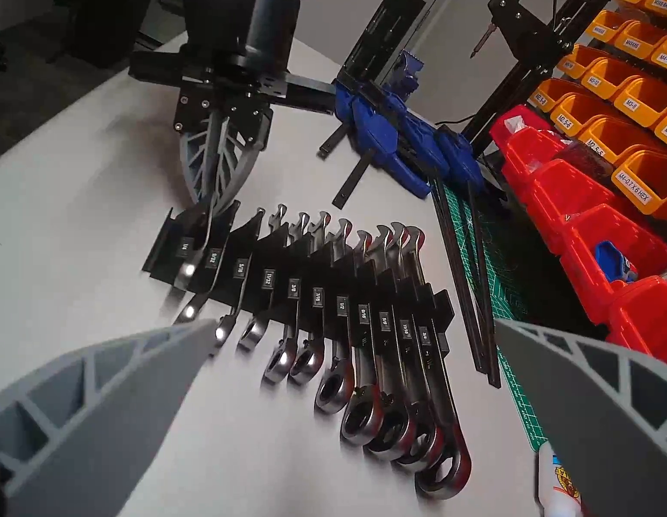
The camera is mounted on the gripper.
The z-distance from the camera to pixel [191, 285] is twenty-six centimetres.
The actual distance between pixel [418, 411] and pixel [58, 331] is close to twenty-one centimetres.
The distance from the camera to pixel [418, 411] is twenty-six centimetres.
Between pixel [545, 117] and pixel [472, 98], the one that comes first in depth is pixel [545, 117].
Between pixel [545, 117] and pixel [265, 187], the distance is fifty-three centimetres.
